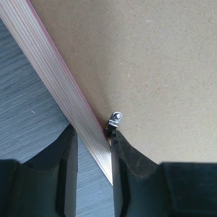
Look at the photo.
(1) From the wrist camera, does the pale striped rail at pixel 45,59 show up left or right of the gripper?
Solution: Left, as far as I can tell.
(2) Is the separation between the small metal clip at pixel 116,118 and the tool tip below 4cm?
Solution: yes
